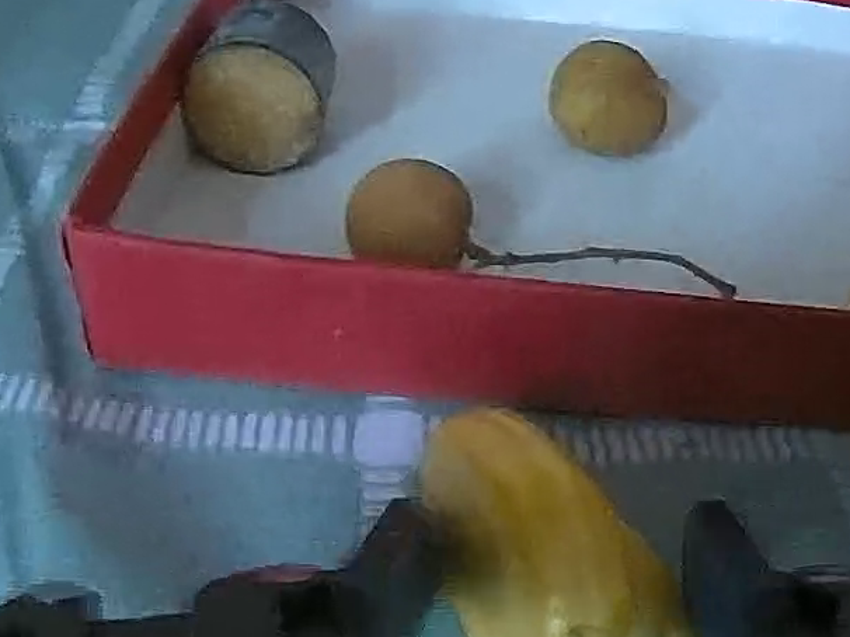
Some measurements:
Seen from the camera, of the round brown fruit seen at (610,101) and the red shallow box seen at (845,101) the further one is the red shallow box.
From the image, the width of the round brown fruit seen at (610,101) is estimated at 1.2 in.
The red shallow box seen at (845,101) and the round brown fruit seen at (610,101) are 3.9 in apart.
